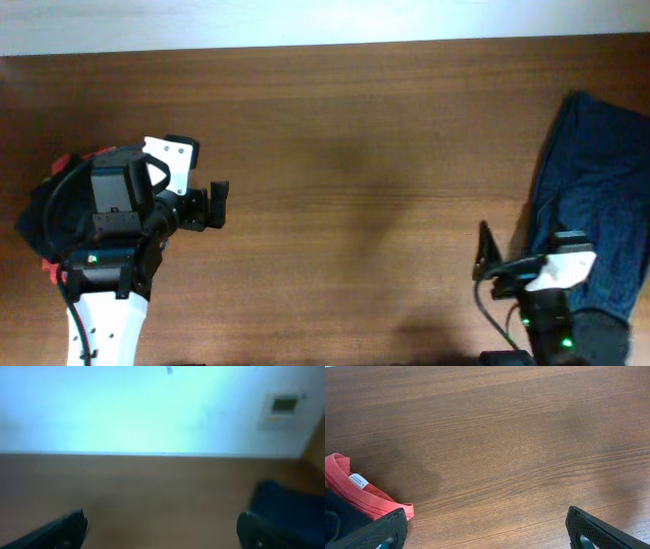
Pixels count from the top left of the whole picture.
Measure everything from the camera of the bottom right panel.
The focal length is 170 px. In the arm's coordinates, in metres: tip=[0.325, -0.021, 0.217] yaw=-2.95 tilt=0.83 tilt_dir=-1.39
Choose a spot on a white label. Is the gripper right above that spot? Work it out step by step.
White label: pixel (359, 480)
Where the gripper would land: (485, 520)
Offset right in the image ≈ -0.200 m
Offset up in the image ≈ 0.055 m
Image right, in the arm's axes = (cos(yaw), sin(yaw)) = (cos(-2.95), sin(-2.95)) = (-0.982, -0.190)
Image up, in the arm's axes = (-sin(yaw), cos(yaw)) = (0.190, -0.982)
Move = offset right · image right + offset up · image up = -0.200 · (-0.982, -0.190) + 0.055 · (0.190, -0.982) = (0.207, -0.016) m
Target = tip + move = (0.325, -0.021) + (0.207, -0.016) = (0.532, -0.037) m
Length of the move = √(0.207² + (-0.016)²) = 0.208 m
Lined up (within 0.02 m)? 0.208 ≥ 0.02, so no
